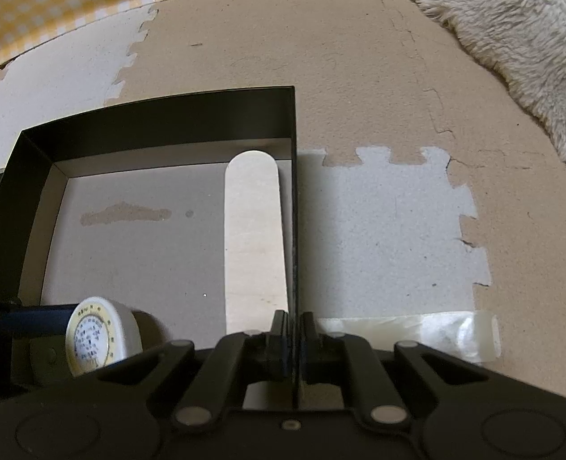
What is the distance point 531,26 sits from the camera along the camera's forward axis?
0.176 meters

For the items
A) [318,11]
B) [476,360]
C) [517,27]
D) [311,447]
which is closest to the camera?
[311,447]

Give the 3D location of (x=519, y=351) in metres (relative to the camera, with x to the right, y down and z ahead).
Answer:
(0.153, 0.078, 0.165)

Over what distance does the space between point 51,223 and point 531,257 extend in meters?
0.363

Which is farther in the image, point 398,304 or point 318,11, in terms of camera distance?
point 318,11

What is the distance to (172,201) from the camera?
8.72 inches

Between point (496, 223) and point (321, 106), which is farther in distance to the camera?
point (321, 106)

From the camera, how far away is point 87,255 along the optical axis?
8.35 inches

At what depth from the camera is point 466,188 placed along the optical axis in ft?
0.695

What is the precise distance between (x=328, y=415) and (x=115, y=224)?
8.36 inches

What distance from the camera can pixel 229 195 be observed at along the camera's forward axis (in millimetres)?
203

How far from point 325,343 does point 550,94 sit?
276mm

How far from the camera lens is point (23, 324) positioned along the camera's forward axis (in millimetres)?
141

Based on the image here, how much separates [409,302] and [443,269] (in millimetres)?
32

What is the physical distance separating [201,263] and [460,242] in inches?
6.63

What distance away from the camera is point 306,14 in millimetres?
305

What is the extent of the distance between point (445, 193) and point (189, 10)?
13.95 inches

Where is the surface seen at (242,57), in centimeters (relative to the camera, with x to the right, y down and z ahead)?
(-3.9, -16.2, 28.1)

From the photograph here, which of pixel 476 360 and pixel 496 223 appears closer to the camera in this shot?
pixel 476 360

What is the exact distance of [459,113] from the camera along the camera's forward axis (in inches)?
9.41

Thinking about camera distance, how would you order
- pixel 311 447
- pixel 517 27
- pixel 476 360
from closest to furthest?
pixel 311 447 < pixel 476 360 < pixel 517 27

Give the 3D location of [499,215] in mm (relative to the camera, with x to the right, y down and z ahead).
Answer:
(154, -11, 202)

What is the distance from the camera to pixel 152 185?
0.228m
